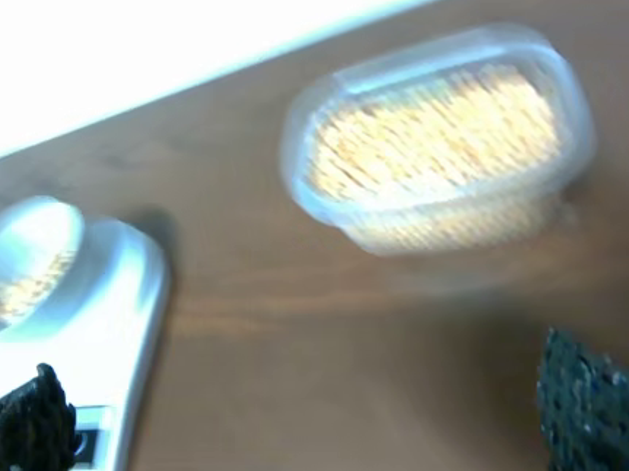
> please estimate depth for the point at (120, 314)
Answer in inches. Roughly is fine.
approx. 13 inches
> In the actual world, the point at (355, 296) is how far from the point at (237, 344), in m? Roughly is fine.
approx. 0.09 meters
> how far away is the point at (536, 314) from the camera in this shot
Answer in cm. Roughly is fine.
approx. 26 centimeters
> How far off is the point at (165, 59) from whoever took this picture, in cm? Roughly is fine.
approx. 56 centimeters
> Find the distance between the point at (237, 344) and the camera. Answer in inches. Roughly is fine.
approx. 13 inches
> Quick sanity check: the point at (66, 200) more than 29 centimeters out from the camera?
yes
